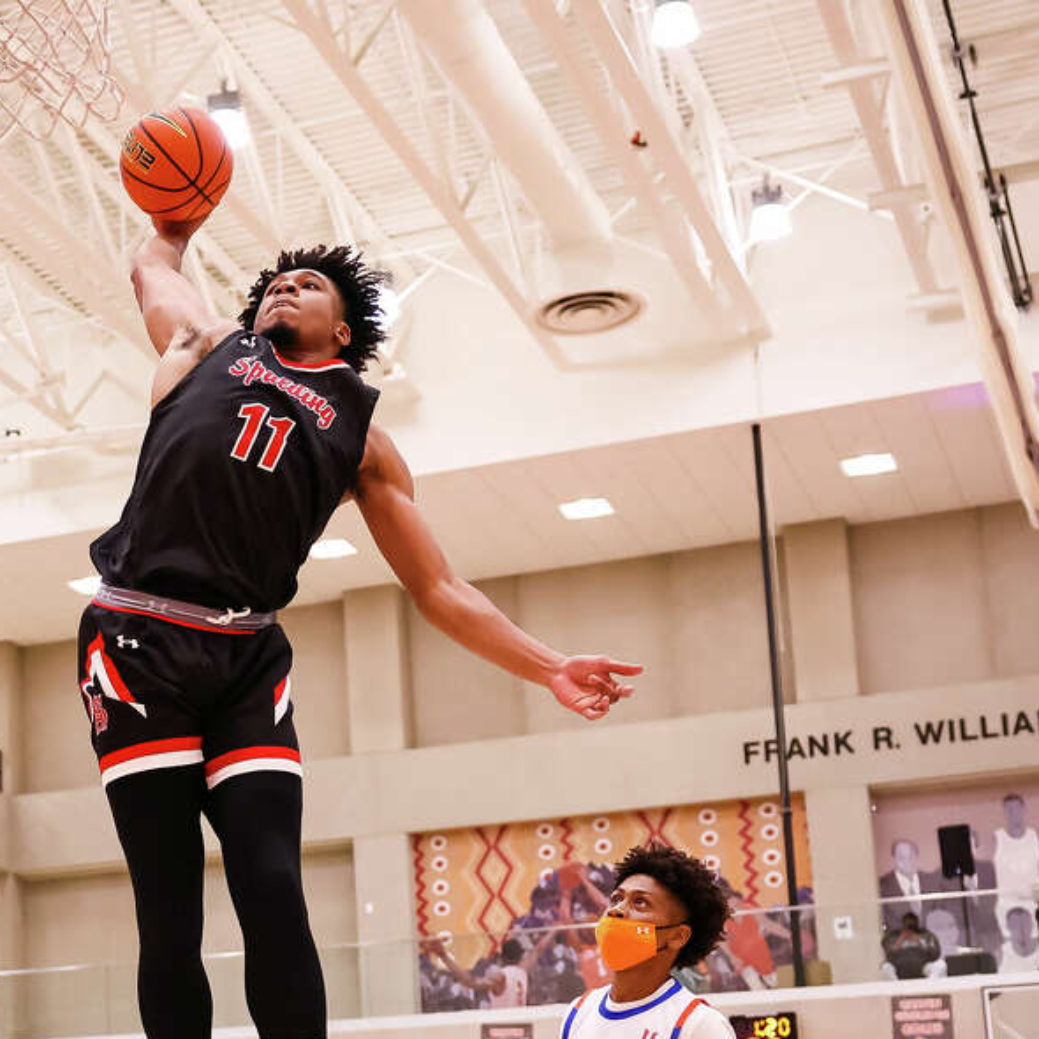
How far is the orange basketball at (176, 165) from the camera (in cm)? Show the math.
Endpoints: (177, 106), (177, 224)
Actual size ~ 23.5 cm
Size in pixels = 224 - 106 = 118 px
Focal length ~ 2140 px
Distance = focal length * actual size / size in pixels = 2140 * 23.5 / 118 = 426.2 cm
